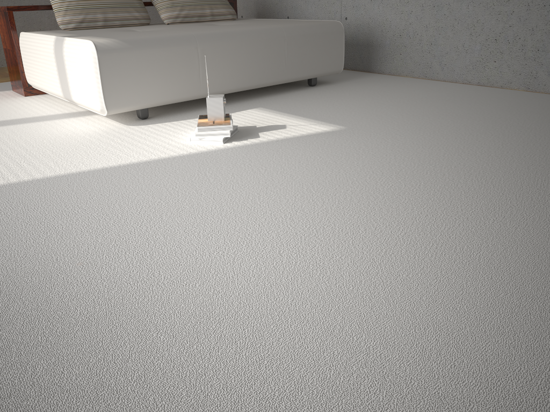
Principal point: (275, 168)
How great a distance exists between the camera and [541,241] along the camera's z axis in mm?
1453

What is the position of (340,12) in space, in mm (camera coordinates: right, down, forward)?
(655, -1561, 4763)

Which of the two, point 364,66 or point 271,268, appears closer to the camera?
point 271,268

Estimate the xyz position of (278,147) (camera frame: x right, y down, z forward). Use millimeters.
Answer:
(18, -107, 2434)

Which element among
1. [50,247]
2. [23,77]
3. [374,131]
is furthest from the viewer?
[23,77]

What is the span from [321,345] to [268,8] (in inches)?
198

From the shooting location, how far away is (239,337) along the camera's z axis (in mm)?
1080

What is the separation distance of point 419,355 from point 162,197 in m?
1.17

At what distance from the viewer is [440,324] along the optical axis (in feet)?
3.62

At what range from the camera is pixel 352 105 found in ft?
10.8

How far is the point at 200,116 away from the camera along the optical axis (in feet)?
8.86

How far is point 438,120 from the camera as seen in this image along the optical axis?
2850 mm

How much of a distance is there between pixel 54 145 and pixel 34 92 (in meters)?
1.71

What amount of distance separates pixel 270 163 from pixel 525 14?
2510mm

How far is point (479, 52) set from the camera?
12.5ft

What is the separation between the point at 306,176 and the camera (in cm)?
203

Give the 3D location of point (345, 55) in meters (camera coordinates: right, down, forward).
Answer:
(0.72, -1.15, 4.85)

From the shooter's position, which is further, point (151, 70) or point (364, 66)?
point (364, 66)

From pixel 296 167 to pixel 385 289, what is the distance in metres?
0.97

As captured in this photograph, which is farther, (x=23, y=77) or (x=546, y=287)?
(x=23, y=77)

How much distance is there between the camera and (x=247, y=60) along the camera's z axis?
3401 mm

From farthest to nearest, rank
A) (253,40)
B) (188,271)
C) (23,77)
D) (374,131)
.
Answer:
(23,77)
(253,40)
(374,131)
(188,271)

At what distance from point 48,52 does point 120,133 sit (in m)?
1.02
